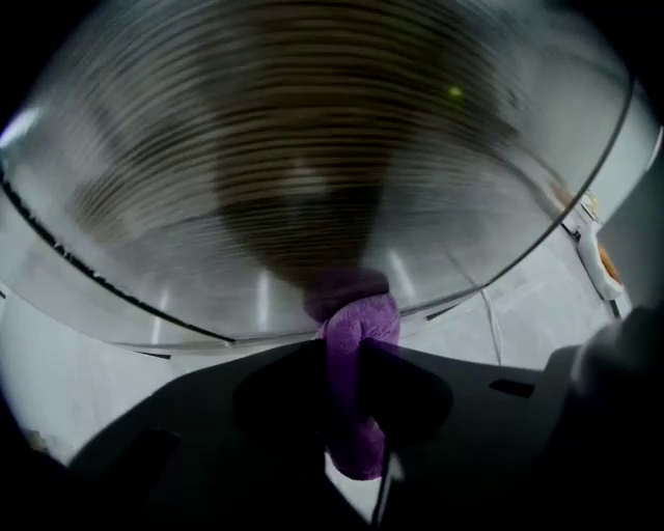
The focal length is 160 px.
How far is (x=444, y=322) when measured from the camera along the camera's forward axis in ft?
1.202

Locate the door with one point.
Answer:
(310,156)

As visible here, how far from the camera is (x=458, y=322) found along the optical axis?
1.198ft

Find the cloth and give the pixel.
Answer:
(359, 335)

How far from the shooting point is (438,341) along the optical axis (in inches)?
13.77

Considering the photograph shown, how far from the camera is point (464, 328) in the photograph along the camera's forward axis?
0.357 metres

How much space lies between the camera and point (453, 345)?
0.340 meters

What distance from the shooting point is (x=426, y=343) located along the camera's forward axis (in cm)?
34.9
